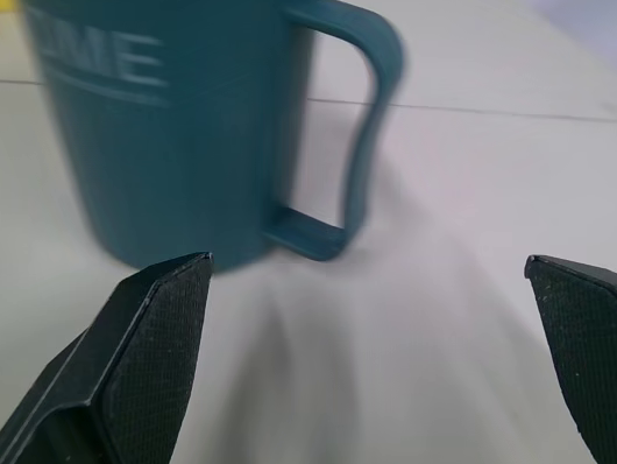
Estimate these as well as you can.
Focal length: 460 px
Input: distance camera the mug seen at x=176, y=105
In millimetres, please. Roughly is fine.
Output: 110
Input: distance camera the point at x=552, y=353
In millimetres, please. Roughly is fine.
Output: 89
Input: distance camera the point at x=97, y=258
In millimetres, please. Roughly is fine.
Output: 157
Input: distance camera the point at x=452, y=424
In millimetres, please. Roughly is fine.
Output: 127
Input: distance camera the point at x=391, y=42
In millimetres, please. Roughly is fine.
Output: 119
Input: distance camera the point at x=394, y=265
In millimetres, please. Roughly is fine.
Output: 173
Input: Seen from the camera, which is farther off, the point at x=261, y=252 or the point at x=572, y=373?
Output: point at x=261, y=252
